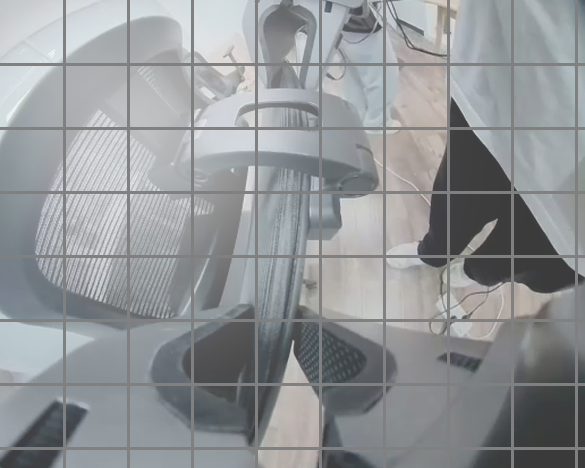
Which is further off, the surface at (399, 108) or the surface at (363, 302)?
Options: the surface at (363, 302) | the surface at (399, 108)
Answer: the surface at (399, 108)
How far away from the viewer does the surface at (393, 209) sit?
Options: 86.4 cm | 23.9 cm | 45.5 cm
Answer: 86.4 cm
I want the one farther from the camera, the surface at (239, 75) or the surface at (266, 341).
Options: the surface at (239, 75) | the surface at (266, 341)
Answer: the surface at (239, 75)
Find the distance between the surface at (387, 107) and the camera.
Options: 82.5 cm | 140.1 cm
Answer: 82.5 cm
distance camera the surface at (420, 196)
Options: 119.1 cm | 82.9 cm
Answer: 82.9 cm
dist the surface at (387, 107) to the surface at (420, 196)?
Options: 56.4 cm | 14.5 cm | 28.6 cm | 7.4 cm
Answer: 56.4 cm
